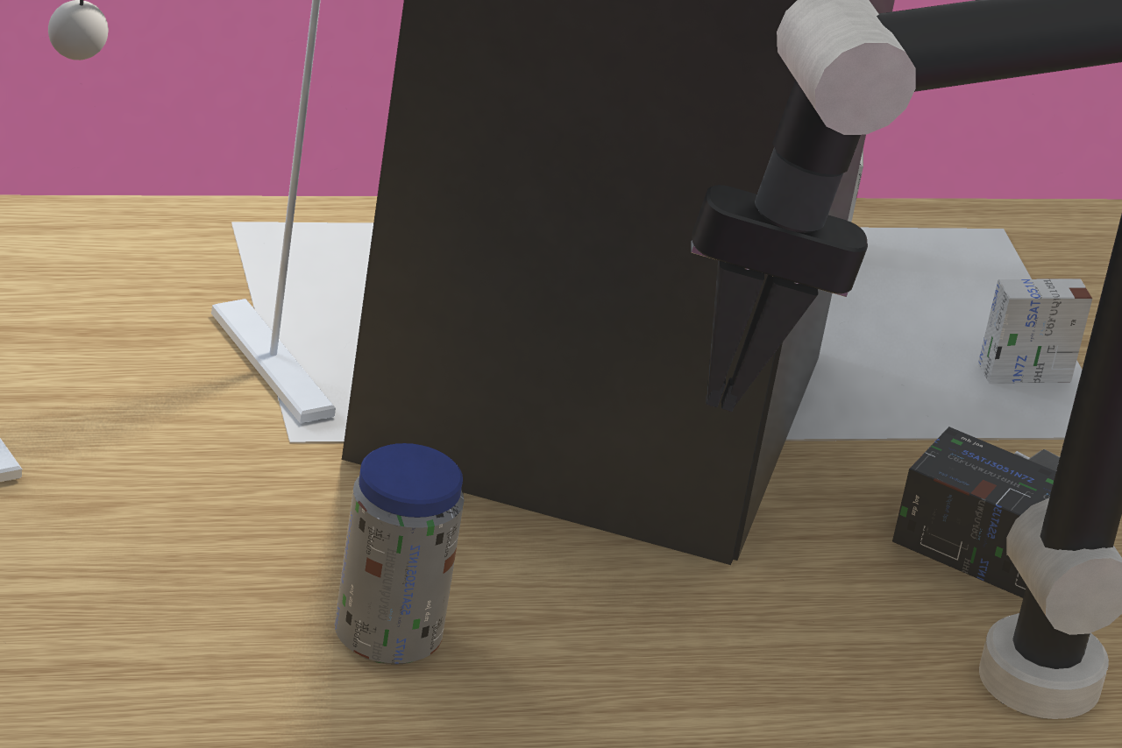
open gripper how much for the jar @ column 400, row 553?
0.08 meters
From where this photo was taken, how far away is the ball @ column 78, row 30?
2.80 meters
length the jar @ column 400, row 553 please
0.16 meters
